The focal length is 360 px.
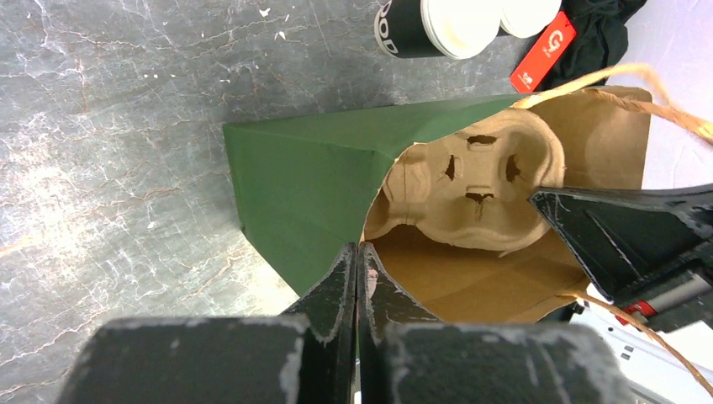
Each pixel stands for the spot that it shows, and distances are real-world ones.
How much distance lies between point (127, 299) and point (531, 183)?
36.0cm

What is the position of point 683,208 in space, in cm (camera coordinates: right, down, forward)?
(16.2, 0.3, 18.1)

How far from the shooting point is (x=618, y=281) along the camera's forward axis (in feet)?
0.708

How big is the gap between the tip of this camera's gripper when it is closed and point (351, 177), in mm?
33

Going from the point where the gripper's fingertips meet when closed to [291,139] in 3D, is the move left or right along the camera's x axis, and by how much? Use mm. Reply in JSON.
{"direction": "left", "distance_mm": 40}

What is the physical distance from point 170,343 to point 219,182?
1.141 feet

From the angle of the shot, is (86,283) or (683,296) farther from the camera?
(86,283)

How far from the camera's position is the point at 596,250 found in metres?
0.225

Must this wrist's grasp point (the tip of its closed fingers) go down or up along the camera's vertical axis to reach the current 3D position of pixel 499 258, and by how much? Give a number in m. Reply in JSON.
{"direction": "down", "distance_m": 0.026}

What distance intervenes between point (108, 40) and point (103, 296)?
8.59 inches

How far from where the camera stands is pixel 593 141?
0.849 ft

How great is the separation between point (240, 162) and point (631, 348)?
0.508m

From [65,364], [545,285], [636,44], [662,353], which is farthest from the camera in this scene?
[636,44]

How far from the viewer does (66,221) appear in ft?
0.977

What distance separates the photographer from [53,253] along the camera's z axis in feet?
0.975

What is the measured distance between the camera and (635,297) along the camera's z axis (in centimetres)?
19.8

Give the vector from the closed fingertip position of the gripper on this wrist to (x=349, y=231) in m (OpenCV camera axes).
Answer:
(-0.004, -0.006, 0.020)

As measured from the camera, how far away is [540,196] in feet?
0.809

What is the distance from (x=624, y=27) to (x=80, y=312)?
0.819m

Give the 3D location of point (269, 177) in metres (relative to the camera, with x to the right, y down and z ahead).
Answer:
(-0.066, -0.019, 0.259)

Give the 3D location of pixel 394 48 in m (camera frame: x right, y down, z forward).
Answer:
(0.036, -0.172, 0.402)

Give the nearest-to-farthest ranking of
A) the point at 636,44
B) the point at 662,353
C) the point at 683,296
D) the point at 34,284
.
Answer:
1. the point at 683,296
2. the point at 34,284
3. the point at 662,353
4. the point at 636,44

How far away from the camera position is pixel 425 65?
461mm

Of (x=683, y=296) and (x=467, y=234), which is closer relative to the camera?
(x=683, y=296)

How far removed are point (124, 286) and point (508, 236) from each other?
1.096 ft

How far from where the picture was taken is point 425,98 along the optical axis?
1.544ft

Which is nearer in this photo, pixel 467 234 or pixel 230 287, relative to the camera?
pixel 467 234
